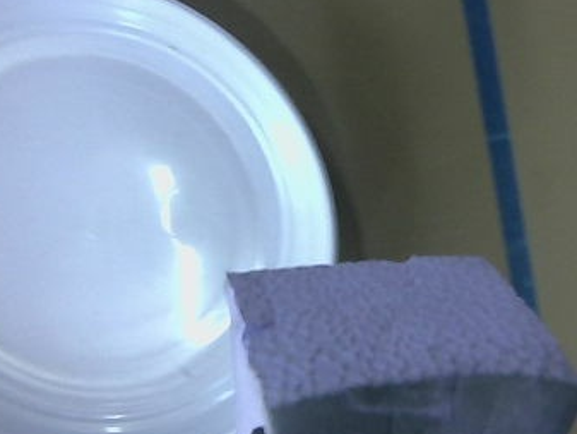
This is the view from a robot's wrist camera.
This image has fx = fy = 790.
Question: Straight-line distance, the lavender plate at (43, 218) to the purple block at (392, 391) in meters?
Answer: 0.227 metres

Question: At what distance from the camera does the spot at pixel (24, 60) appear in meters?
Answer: 0.312 metres

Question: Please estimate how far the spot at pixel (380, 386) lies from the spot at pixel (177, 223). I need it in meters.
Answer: 0.202 metres

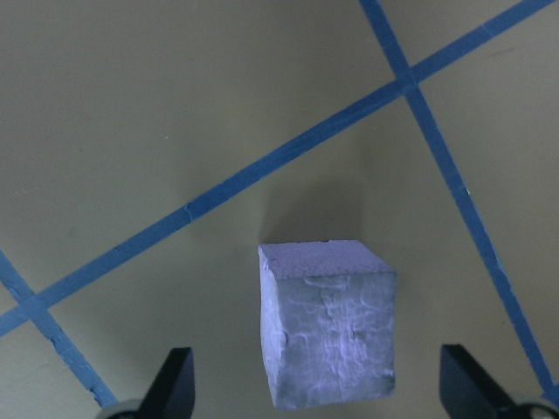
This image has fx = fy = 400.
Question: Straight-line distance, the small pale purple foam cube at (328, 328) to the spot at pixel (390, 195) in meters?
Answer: 0.094 metres

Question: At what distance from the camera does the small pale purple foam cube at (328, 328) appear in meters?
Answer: 0.180 metres

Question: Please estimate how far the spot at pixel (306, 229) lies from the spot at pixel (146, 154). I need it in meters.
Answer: 0.097 metres

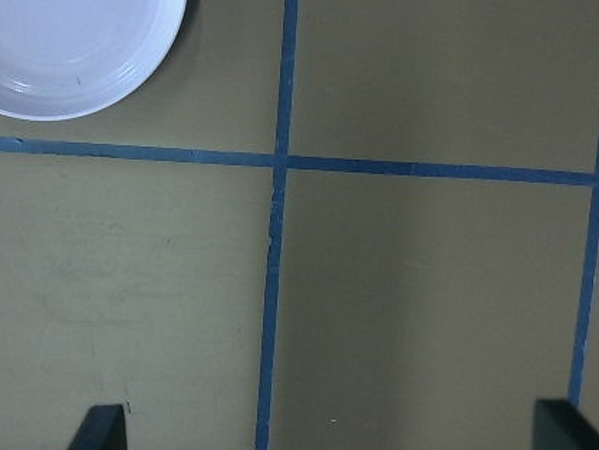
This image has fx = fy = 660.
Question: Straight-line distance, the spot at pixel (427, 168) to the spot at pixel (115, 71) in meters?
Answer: 0.238 metres

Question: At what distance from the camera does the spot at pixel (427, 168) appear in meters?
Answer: 0.496 metres

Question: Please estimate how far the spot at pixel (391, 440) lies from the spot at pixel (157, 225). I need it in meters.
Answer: 0.246 metres

